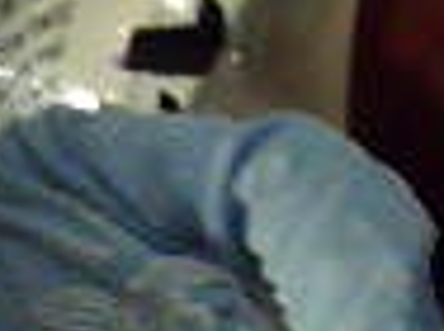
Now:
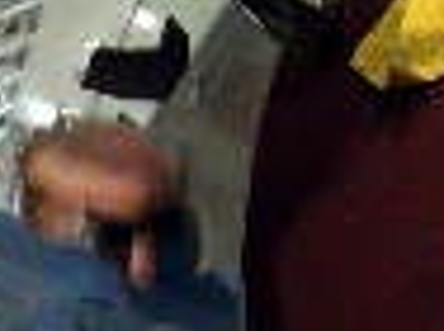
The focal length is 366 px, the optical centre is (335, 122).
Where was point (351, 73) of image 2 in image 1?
out of view
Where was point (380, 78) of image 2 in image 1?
out of view
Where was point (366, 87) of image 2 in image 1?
out of view
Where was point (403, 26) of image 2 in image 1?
out of view
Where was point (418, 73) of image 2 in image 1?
out of view
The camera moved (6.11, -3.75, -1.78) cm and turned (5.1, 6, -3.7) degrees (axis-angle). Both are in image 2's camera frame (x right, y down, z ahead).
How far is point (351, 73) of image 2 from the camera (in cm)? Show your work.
In image 1: out of view, so can't triangulate
Estimated depth ≈ 31.1 cm
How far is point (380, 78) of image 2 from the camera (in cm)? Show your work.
In image 1: out of view, so can't triangulate
Estimated depth ≈ 27.1 cm
